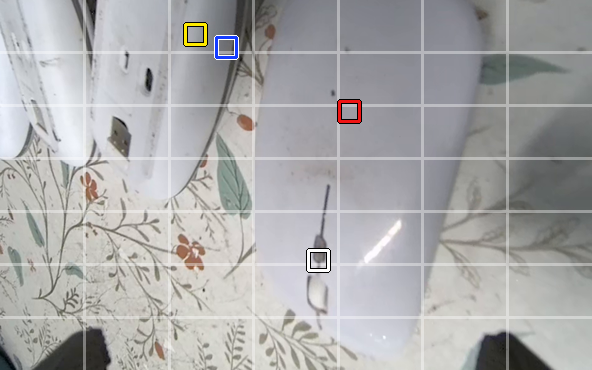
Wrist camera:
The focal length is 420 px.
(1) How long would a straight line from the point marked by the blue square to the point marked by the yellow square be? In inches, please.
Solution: approximately 0.5 inches
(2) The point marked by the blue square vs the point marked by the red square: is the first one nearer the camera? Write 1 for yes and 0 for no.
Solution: 0
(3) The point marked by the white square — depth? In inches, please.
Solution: approximately 5.0 inches
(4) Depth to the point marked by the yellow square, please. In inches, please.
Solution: approximately 4.7 inches
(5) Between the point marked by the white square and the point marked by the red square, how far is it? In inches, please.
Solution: approximately 1.7 inches
